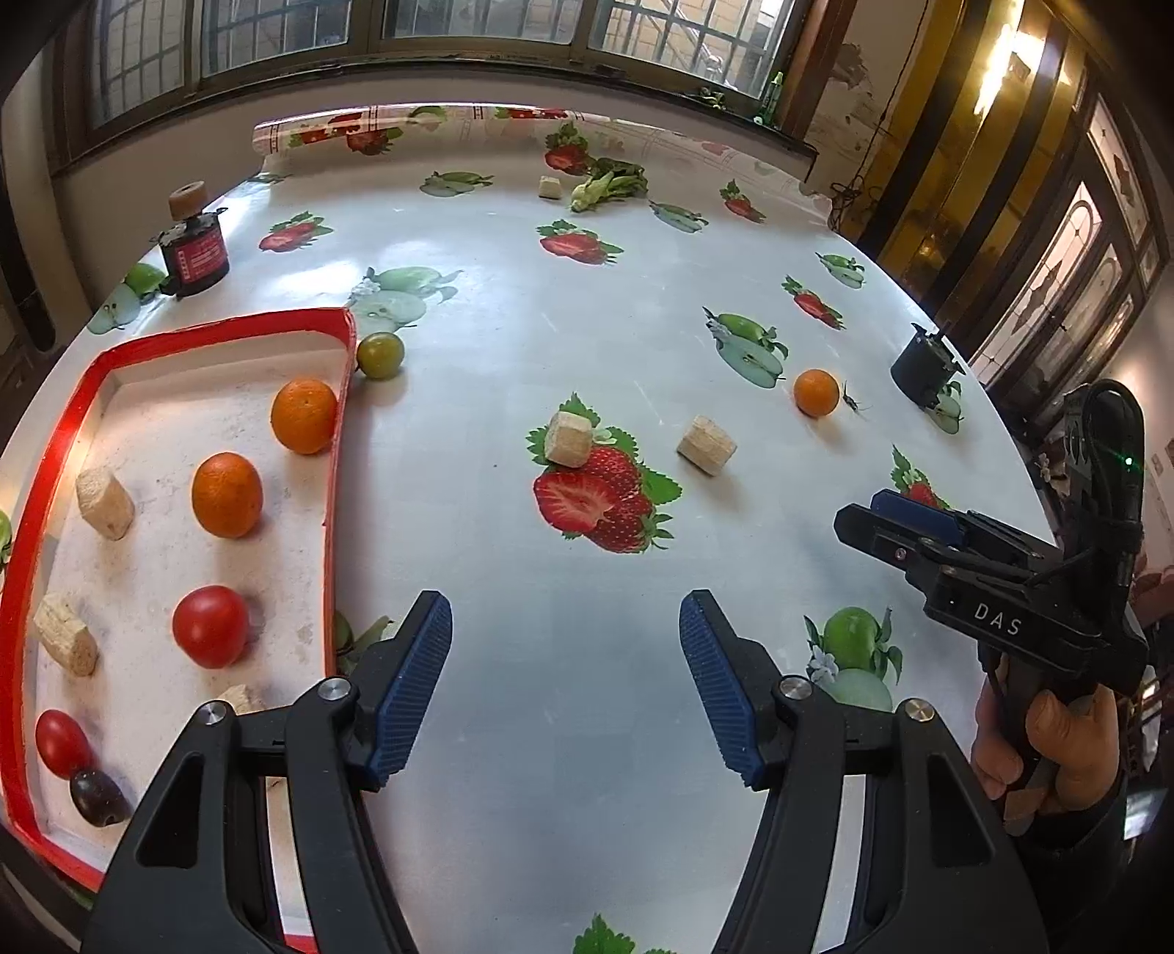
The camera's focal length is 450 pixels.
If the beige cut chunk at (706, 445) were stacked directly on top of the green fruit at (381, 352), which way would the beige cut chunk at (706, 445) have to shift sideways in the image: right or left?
left
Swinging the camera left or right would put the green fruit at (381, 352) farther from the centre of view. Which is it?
right
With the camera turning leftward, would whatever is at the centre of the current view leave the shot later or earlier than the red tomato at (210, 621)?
earlier
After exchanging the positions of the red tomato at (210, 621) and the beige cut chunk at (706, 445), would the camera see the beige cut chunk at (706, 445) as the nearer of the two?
yes
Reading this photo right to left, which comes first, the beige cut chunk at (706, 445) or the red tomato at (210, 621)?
the beige cut chunk
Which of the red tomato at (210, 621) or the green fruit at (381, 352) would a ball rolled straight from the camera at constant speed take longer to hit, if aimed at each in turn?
the green fruit
